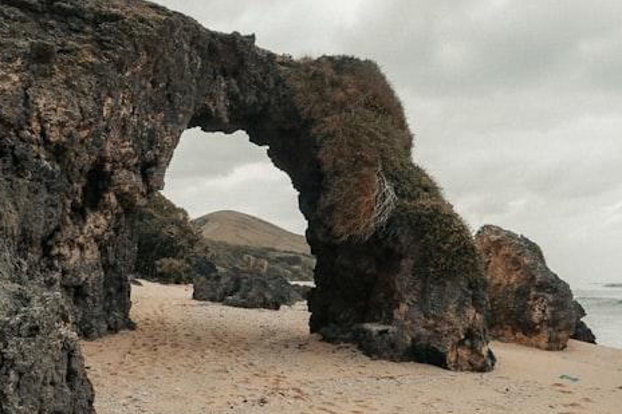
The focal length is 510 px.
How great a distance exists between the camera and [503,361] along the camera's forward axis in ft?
43.9

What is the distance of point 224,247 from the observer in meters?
58.6

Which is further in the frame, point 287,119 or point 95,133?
point 287,119

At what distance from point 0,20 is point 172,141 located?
178 inches

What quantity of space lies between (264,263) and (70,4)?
136 ft

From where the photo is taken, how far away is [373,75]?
15.9 metres

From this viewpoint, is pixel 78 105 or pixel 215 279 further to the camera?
pixel 215 279

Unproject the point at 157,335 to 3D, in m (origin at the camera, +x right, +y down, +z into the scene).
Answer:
(-3.94, 3.23, 13.23)

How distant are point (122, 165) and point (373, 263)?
6815 millimetres

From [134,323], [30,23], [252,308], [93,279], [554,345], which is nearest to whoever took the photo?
[30,23]

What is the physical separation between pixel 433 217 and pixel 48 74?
9.05 metres

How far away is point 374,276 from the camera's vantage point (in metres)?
13.8

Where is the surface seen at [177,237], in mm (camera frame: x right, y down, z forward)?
(-8466, 1826, 32202)

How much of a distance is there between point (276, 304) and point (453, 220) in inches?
554

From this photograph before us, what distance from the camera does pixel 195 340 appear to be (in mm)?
13029

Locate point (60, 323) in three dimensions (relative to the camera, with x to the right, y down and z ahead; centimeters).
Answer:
(-298, 136, 611)

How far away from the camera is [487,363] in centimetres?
1201

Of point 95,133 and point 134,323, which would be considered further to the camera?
point 134,323

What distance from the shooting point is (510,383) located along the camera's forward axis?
10904mm

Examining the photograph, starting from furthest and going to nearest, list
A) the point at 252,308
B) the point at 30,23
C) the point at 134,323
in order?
the point at 252,308, the point at 134,323, the point at 30,23

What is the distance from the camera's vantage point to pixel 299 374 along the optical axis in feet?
34.4

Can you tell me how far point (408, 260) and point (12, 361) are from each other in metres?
9.17

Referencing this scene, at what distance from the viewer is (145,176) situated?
12.3 m
